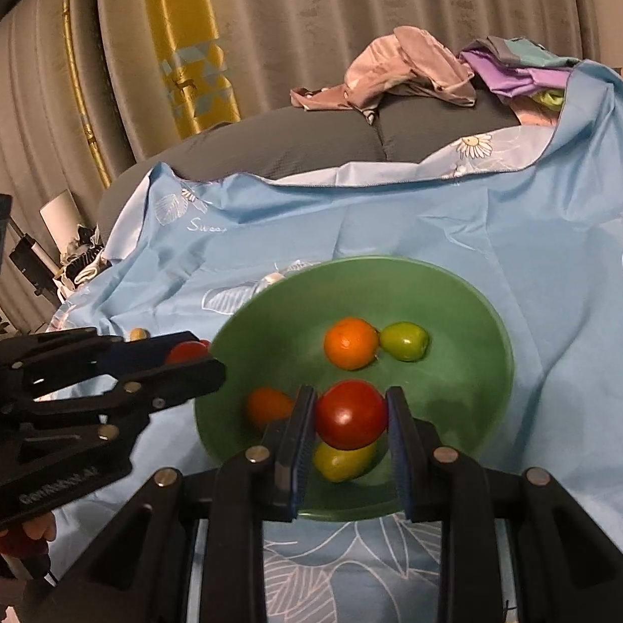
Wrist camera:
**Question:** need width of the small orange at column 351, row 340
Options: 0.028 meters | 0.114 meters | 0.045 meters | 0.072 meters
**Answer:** 0.045 meters

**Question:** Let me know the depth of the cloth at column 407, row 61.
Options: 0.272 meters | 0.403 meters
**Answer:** 0.403 meters

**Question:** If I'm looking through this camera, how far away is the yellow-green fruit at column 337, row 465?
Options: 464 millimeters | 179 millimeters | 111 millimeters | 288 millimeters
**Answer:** 179 millimeters

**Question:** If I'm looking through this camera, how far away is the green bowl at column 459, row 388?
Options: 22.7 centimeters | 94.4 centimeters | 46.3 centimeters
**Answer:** 22.7 centimeters

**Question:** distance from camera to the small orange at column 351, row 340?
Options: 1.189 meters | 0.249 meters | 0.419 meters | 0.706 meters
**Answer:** 0.249 meters

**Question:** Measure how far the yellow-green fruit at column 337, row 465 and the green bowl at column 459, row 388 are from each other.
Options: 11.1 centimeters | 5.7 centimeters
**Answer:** 11.1 centimeters

